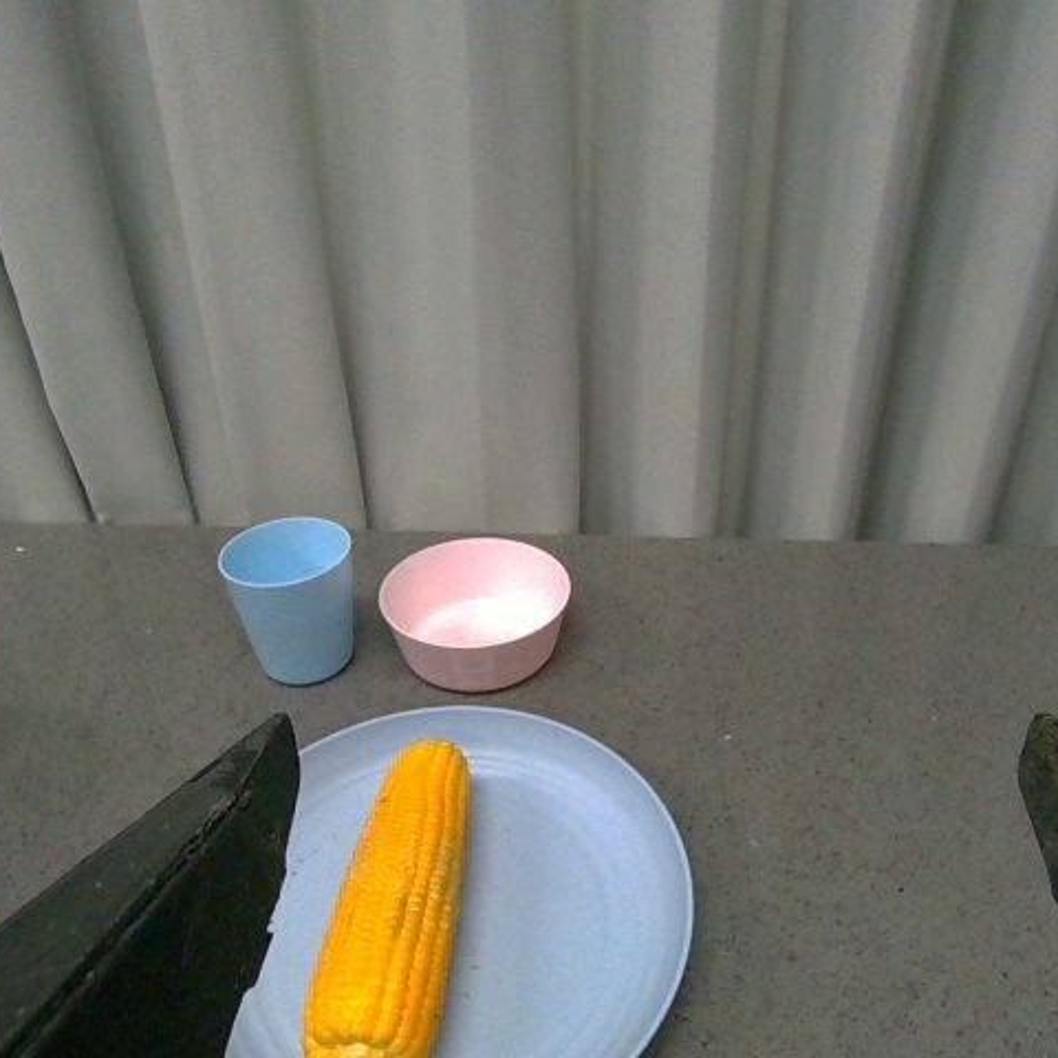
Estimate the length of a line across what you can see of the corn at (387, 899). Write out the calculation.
Actual size ≈ 5.0 cm
Opposite edges: (340, 892), (460, 912)
Size in pixels = √((460 − 340)² + (912 − 892)²) = 122 px
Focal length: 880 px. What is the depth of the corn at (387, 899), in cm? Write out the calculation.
Depth = focal length × actual size ÷ size in pixels = 880 × 5.0 ÷ 122 = 36.1 cm
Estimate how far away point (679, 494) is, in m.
0.689
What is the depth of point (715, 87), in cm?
53.6
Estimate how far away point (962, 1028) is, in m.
0.352
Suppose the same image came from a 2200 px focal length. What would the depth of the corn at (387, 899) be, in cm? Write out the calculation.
Depth = focal length × actual size ÷ size in pixels = 2200 × 5.0 ÷ 122 = 90.2 cm
